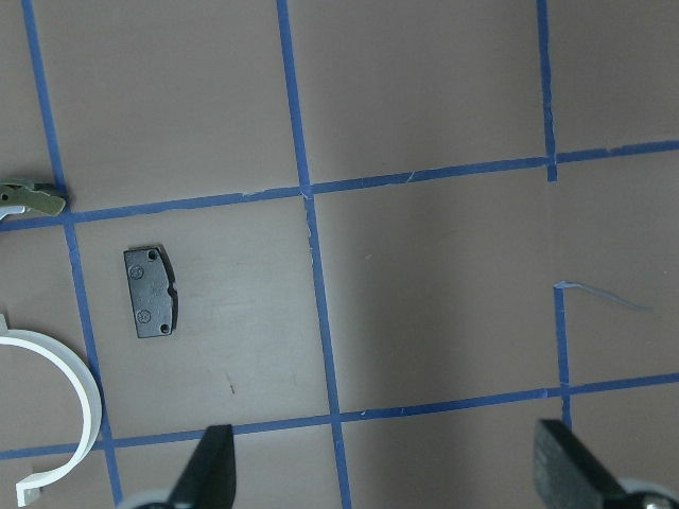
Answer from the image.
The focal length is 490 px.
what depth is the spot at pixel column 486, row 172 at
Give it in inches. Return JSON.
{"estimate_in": 19.0}
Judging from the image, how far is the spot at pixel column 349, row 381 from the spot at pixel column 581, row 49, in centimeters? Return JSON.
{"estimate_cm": 39.8}
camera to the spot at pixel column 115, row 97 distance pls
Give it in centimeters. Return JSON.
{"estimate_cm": 47.3}
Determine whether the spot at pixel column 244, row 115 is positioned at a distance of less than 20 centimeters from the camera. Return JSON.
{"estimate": false}
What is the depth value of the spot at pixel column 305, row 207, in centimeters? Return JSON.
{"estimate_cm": 48.7}
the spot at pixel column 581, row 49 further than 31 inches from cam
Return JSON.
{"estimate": false}
